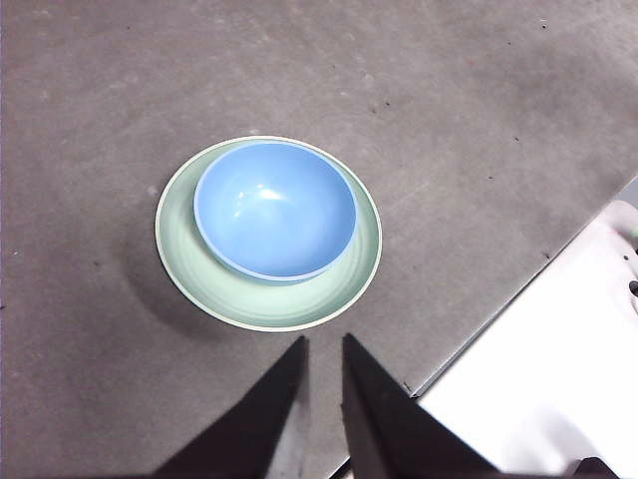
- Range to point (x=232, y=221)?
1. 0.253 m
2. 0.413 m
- 2. 0.413 m
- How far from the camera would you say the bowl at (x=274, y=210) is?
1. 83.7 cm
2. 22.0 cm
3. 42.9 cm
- 3. 42.9 cm
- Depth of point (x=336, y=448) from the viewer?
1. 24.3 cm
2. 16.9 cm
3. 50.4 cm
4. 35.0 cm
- 4. 35.0 cm
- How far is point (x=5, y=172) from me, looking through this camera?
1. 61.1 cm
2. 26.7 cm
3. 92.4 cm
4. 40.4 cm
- 4. 40.4 cm
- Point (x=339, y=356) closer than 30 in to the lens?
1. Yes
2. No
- 1. Yes
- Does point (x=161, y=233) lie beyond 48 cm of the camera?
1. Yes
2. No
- 2. No
